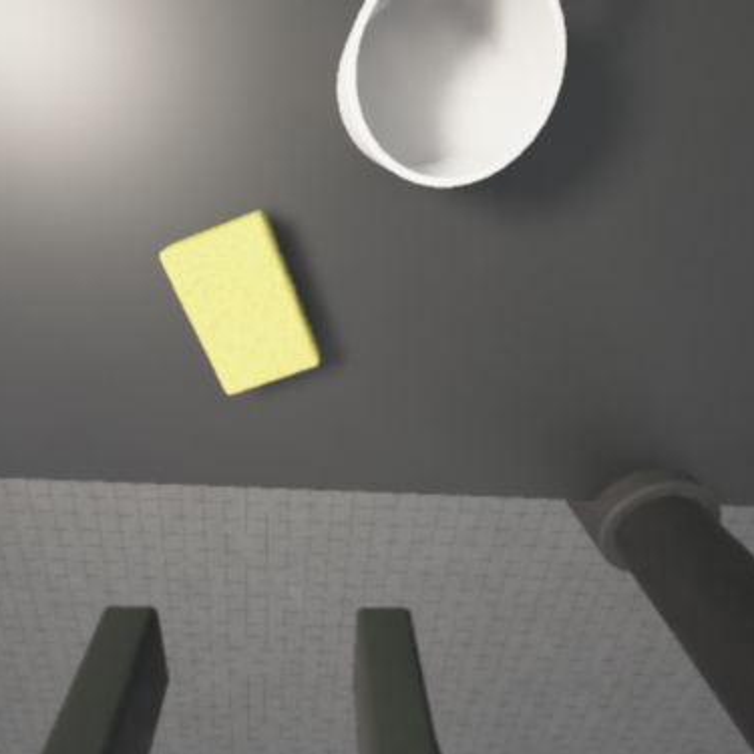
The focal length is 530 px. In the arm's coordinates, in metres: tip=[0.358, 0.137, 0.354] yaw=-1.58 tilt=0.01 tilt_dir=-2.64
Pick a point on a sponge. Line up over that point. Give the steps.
Sponge: pixel (242, 302)
Going straight down, the gripper lands at: (296, 281)
Gap right in the picture ≈ -0.031 m
Gap up in the picture ≈ -0.005 m
Picture right, in the arm's axes = (cos(yaw), sin(yaw)) = (cos(-1.58), sin(-1.58)) = (-0.009, -1.000)
Picture up, in the arm's axes = (-sin(yaw), cos(yaw)) = (1.000, -0.009)
Move = gap right × picture right + gap up × picture up = -0.031 × (-0.009, -1.000) + (-0.005) × (1.000, -0.009) = (-0.005, 0.031) m
Target = tip + move = (0.358, 0.137) + (-0.005, 0.031) = (0.353, 0.168) m
Distance to move = √((-0.005)² + 0.031²) = 0.031 m
Lined up before moving (within 0.02 m)? 0.031 ≥ 0.02, so no
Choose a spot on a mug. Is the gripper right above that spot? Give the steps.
Mug: pixel (451, 83)
Going straight down, the gripper lands at: (296, 281)
Gap right in the picture ≈ 0.085 m
Gap up in the picture ≈ 0.109 m
Picture right, in the arm's axes = (cos(yaw), sin(yaw)) = (cos(-1.58), sin(-1.58)) = (-0.009, -1.000)
Picture up, in the arm's axes = (-sin(yaw), cos(yaw)) = (1.000, -0.009)
Move = gap right × picture right + gap up × picture up = 0.085 × (-0.009, -1.000) + 0.109 × (1.000, -0.009) = (0.108, -0.086) m
Target = tip + move = (0.358, 0.137) + (0.108, -0.086) = (0.466, 0.051) m
Distance to move = √(0.108² + (-0.086)²) = 0.138 m
Lined up (within 0.02 m)? 0.138 ≥ 0.02, so no
